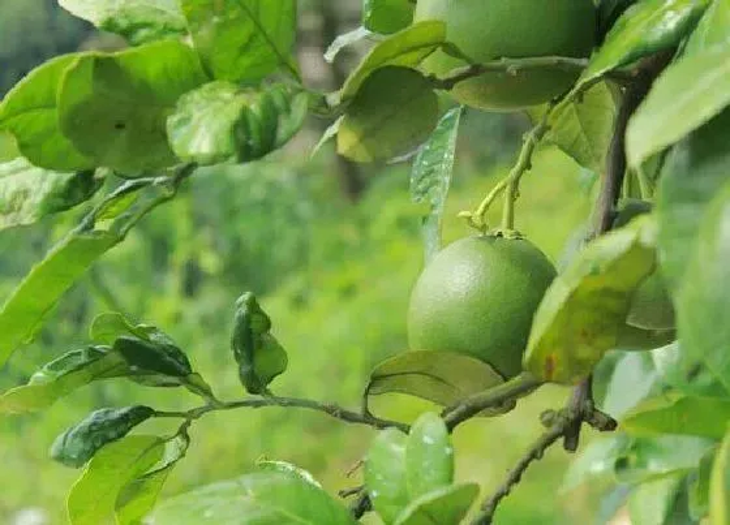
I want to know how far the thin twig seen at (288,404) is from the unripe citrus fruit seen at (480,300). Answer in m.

It's about 0.106 meters.

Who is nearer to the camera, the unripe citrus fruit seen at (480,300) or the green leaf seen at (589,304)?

Going with the green leaf.

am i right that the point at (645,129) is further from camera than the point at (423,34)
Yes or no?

no

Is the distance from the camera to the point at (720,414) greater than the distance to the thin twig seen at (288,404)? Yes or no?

no

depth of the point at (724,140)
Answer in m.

Its depth is about 0.725 meters.

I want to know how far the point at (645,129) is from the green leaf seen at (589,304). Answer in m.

roughly 0.105 meters

